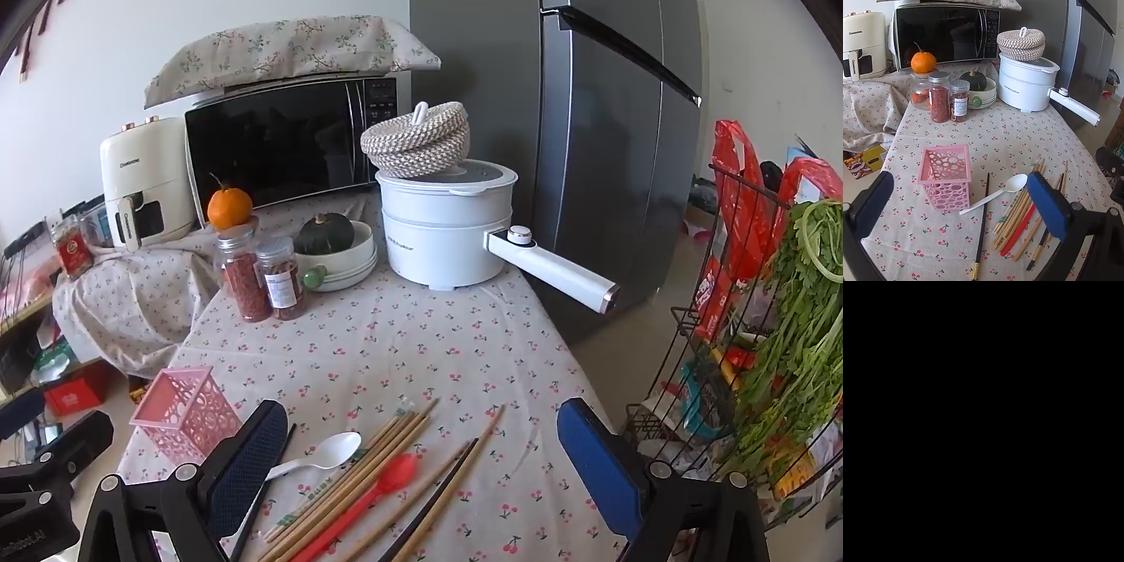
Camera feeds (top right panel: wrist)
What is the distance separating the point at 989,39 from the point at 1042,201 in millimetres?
698

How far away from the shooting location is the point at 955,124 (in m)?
0.474

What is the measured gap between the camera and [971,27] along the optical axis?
0.532m

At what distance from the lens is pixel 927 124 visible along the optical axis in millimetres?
457

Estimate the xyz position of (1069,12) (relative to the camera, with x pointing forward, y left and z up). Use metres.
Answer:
(0.424, -0.390, 0.507)

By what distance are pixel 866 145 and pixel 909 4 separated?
1.969 ft

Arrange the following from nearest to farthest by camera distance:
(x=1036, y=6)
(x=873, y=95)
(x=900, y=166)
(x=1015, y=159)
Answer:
1. (x=900, y=166)
2. (x=1015, y=159)
3. (x=873, y=95)
4. (x=1036, y=6)

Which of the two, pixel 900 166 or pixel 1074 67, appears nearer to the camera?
pixel 900 166

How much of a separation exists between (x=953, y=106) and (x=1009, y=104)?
0.731 feet

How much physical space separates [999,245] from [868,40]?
2.383 feet

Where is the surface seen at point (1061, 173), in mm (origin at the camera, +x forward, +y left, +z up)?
(370, -204, -88)

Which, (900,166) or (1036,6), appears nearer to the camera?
(900,166)

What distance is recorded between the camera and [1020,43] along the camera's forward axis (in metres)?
0.400

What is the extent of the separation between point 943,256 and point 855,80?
59.6 cm

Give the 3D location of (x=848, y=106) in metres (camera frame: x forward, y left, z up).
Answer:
(0.435, 0.509, 0.122)

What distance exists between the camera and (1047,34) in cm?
57.4

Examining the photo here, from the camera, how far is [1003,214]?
0.927 ft

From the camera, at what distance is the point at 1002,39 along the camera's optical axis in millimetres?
428

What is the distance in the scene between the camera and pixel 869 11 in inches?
13.54

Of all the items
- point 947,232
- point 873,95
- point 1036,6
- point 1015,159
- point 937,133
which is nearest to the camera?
point 947,232

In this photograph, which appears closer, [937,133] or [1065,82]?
[937,133]

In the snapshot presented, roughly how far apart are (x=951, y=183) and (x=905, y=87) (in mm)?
523

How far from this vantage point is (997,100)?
24.18 inches
